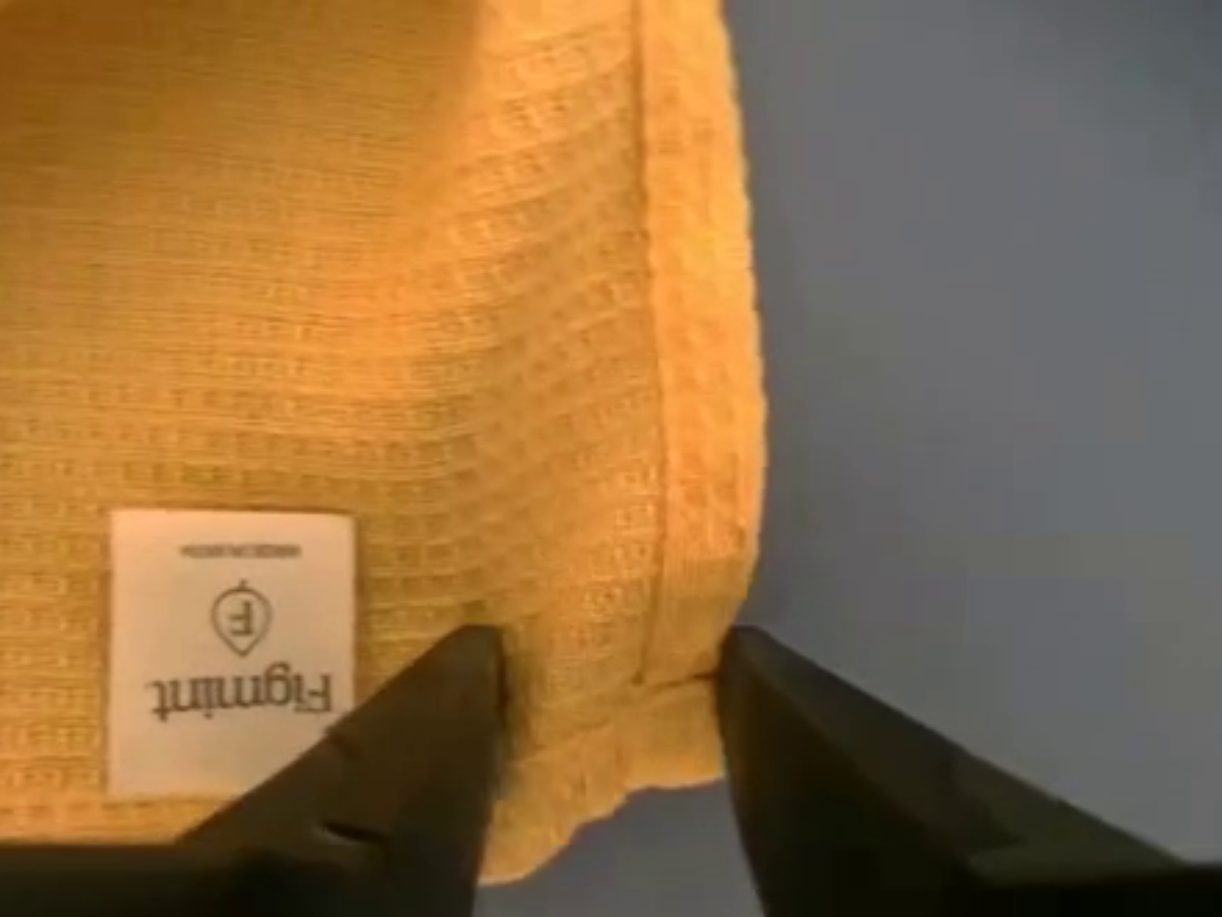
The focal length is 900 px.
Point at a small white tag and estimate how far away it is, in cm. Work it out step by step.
Position in the image: (226, 654)
Opposite edges: (110, 653), (355, 657)
Span in pixels = √((355 - 110)² + (657 - 653)²) = 245 px
Actual span ≈ 2.6 cm
Distance from the camera = focal length · actual span / span in pixels = 900 · 2.6 / 245 = 9.6 cm
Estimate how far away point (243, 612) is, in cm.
9.7
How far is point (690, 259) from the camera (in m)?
0.10
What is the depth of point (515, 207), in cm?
9.8
